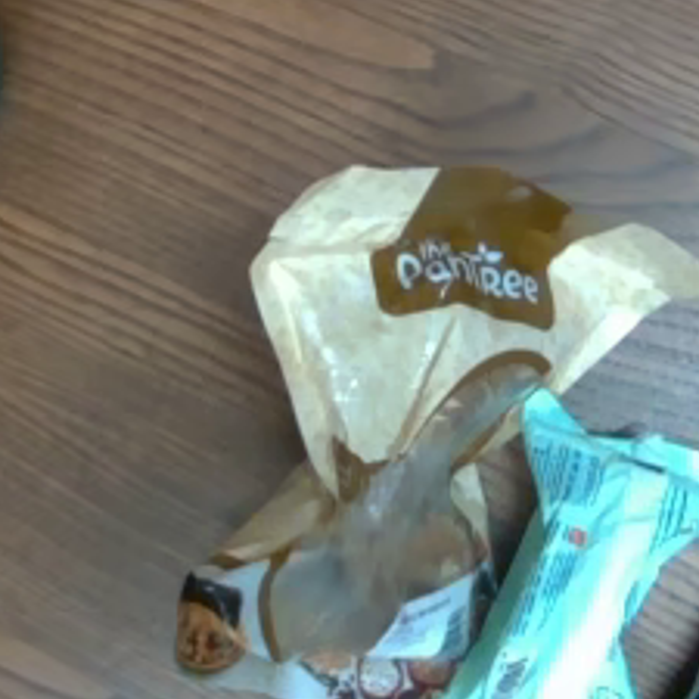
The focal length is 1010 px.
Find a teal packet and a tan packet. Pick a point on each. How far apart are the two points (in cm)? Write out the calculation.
Teal packet: at (635, 495), depth ≈ 33.3 cm
Tan packet: at (448, 293), depth ≈ 31.2 cm
Offset across the image ≈ 9.2 cm
Depth offset = 33.3 − 31.2 = 2.1 cm
Distance = √(offset across the image² + depth offset²) = √(9.2² + 2.1²) = 9.4 cm
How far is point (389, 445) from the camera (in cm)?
30.7
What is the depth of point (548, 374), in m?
0.347
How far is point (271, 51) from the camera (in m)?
0.393
